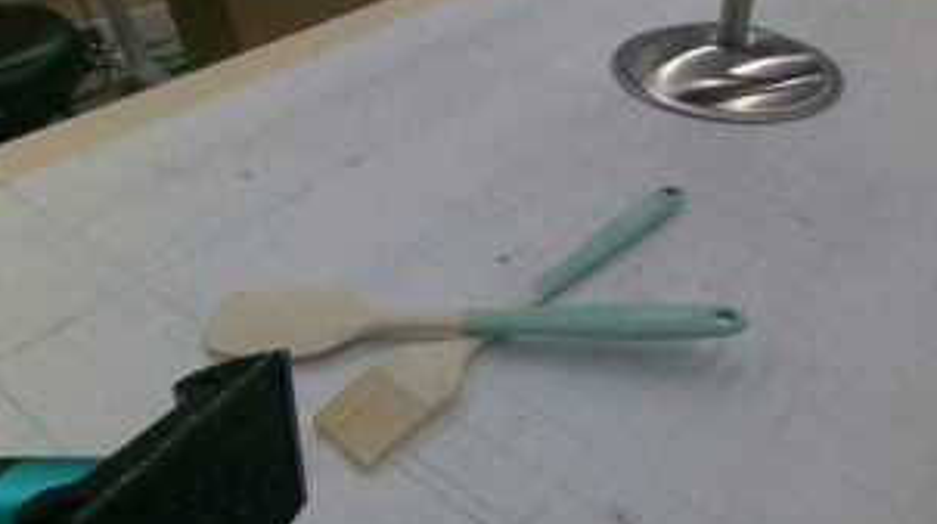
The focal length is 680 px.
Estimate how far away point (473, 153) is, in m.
0.366
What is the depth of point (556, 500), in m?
0.216
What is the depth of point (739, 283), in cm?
29.1
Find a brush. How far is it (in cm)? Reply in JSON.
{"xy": [398, 395], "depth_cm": 23.7}
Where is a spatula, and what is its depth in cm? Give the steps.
Position in the image: (305, 320)
Edges: (206, 322), (746, 322)
Span in the image = 746 − 206 = 540 px
Actual span ≈ 21.2 cm
Distance = focal length × actual span / span in the image = 680 × 21.2 / 540 = 26.7 cm
